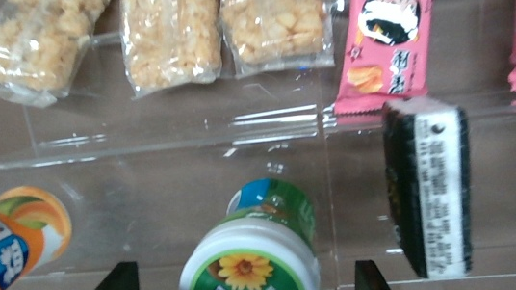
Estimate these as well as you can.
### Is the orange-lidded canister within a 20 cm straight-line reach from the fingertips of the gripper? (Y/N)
Y

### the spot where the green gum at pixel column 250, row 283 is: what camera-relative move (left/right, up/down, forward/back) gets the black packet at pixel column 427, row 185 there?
7.2 cm left, then 3.5 cm down, then 1.5 cm back

